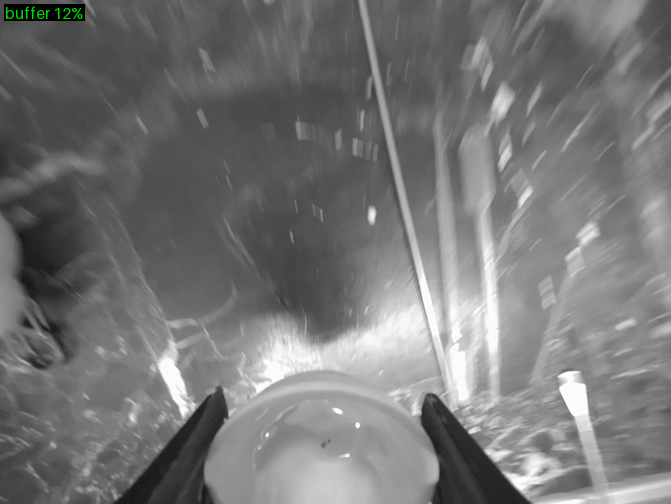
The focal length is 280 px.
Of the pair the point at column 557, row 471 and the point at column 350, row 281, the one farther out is the point at column 557, row 471.
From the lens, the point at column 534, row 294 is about 0.16 meters away.
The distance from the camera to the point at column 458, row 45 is 0.14 meters.
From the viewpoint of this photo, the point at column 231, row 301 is 0.15 meters away.
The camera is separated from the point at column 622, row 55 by 0.15 meters.
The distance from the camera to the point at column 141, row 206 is 0.14 meters.
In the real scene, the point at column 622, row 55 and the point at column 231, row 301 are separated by 0.23 meters, point to point.
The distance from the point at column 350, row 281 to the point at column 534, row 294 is 0.10 meters.
